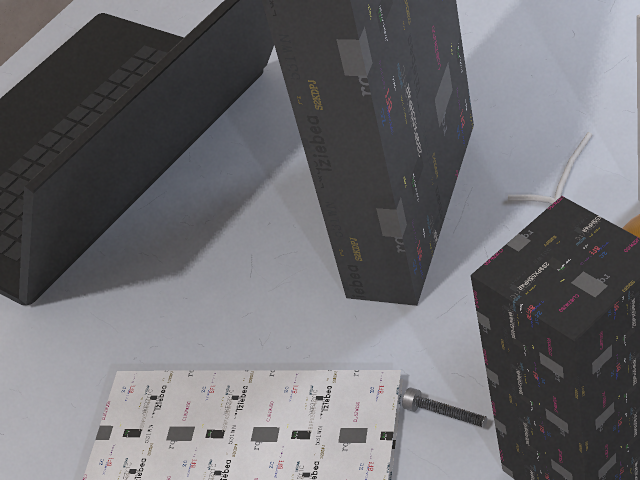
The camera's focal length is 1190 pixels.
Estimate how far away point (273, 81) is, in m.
1.082
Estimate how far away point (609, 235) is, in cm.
62.1
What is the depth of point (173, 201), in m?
0.997
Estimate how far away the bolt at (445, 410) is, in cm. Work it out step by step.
True size ≈ 5.8 cm
Edges: (403, 396), (485, 424)
Size in pixels = √((485 - 403)² + (424 - 396)²) = 87 px
Distance = focal length × true size / size in pixels = 1190 × 5.8 / 87 = 79.3 cm
